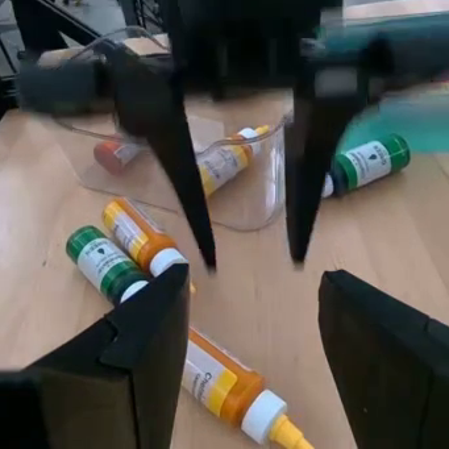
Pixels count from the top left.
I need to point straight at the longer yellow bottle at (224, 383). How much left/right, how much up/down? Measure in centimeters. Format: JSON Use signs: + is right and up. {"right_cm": -0.7, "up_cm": -12.9}
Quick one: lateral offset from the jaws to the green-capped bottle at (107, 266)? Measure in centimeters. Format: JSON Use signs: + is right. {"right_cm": -9.8}
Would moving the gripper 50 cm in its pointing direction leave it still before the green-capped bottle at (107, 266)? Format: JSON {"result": false}
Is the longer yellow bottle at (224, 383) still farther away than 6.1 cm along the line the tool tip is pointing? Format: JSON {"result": true}
